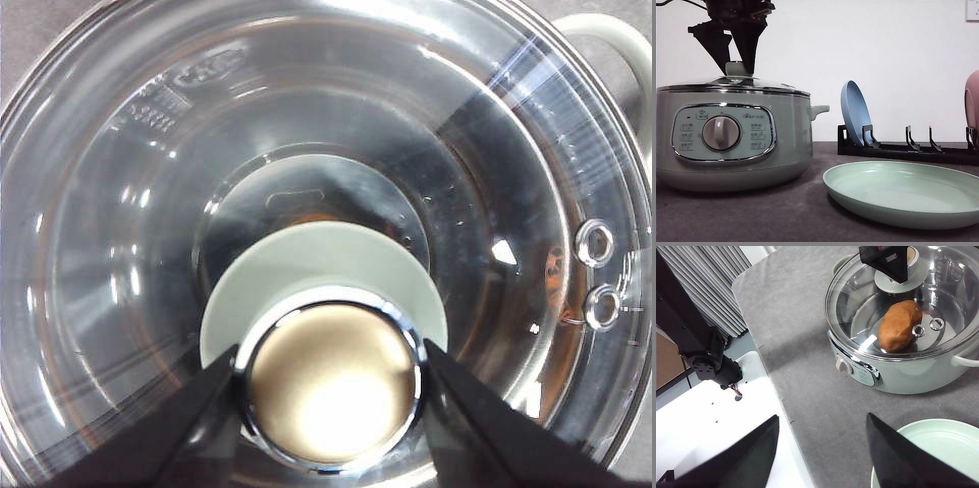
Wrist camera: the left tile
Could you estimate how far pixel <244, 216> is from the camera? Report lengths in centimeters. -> Somewhere near 26 centimeters.
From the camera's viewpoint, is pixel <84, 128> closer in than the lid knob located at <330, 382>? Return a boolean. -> false
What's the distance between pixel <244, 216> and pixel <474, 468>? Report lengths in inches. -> My estimate is 8 inches.
